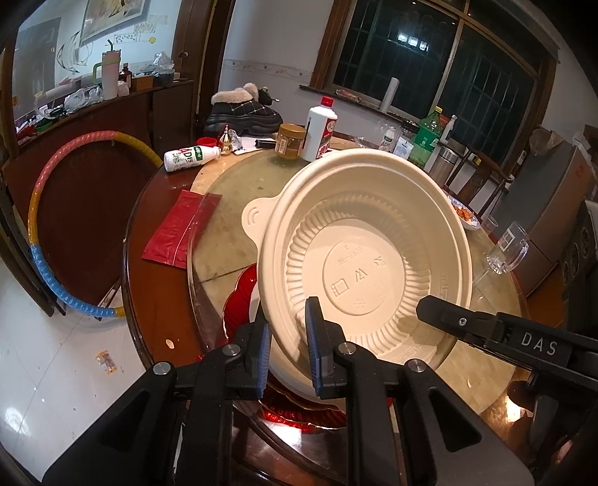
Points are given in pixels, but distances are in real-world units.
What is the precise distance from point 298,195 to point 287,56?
1.865 m

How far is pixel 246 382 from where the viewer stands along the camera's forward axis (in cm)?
6.7

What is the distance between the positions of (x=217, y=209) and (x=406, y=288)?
1.144ft

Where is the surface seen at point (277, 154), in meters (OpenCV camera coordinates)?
(-0.028, -0.240, 0.579)

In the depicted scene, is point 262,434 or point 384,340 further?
point 262,434

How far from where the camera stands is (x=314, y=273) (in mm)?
148

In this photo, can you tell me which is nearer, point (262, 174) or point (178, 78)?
point (262, 174)

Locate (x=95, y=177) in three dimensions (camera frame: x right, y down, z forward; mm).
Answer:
(-881, -308, 743)

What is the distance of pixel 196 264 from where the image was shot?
1.048 ft

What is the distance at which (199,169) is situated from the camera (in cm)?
51.0

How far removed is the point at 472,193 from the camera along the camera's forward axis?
3.857ft

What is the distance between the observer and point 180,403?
6.0 cm

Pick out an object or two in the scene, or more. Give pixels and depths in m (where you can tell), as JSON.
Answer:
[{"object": "peanut butter jar", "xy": [290, 140], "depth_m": 0.538}, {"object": "white liquor bottle", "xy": [317, 128], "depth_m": 0.534}, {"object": "red plate", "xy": [240, 295], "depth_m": 0.214}, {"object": "hoop", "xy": [41, 243]}, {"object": "red packet", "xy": [179, 227], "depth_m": 0.342}, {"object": "clear glass", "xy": [510, 248]}]

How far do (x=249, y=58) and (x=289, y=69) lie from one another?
35.5 cm

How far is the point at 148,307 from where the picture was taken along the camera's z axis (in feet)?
0.837

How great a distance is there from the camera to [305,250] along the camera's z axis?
0.481 ft

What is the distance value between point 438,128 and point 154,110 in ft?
4.673

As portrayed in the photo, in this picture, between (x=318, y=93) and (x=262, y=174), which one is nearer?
(x=262, y=174)
